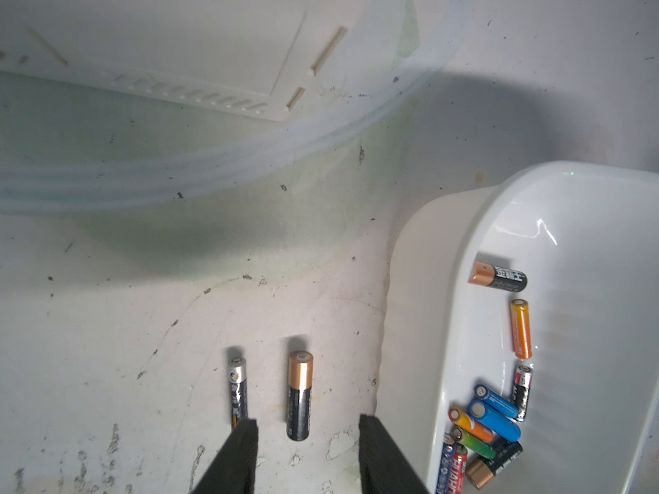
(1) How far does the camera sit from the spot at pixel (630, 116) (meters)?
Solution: Around 0.227 meters.
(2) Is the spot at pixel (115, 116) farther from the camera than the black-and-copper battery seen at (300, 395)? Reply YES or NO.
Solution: NO
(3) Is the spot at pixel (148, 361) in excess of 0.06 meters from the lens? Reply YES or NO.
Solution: YES
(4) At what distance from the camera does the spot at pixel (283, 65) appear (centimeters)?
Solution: I'd say 8.5 centimeters.
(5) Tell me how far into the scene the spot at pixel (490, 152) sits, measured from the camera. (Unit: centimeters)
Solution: The spot at pixel (490, 152) sits about 18.8 centimeters away.
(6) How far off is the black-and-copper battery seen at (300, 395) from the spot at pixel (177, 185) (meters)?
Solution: Close to 0.123 meters.
